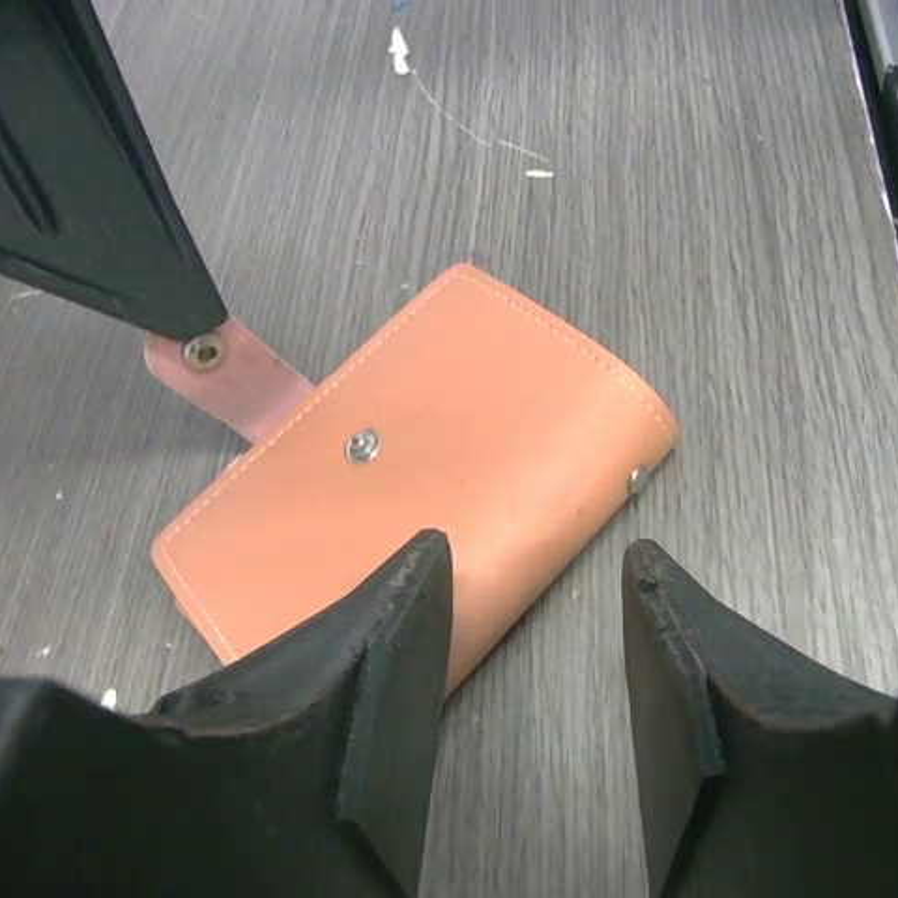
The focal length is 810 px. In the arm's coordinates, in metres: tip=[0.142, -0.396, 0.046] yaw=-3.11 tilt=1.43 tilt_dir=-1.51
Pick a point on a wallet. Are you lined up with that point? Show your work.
Wallet: pixel (481, 431)
Spot straight below the gripper: (570, 611)
Error right in the image ≈ -0.015 m
Error up in the image ≈ 0.035 m
Image right, in the arm's axes = (cos(yaw), sin(yaw)) = (cos(-3.11), sin(-3.11)) = (-1.000, -0.032)
Image up, in the arm's axes = (-sin(yaw), cos(yaw)) = (0.032, -1.000)
Move = error right · image right + error up · image up = -0.015 · (-1.000, -0.032) + 0.035 · (0.032, -1.000) = (0.016, -0.035) m
New position = tip + move = (0.142, -0.396) + (0.016, -0.035) = (0.158, -0.431) m
Distance to move = √(0.016² + (-0.035)²) = 0.038 m
Lined up (within 0.02 m)? 0.038 ≥ 0.02, so no
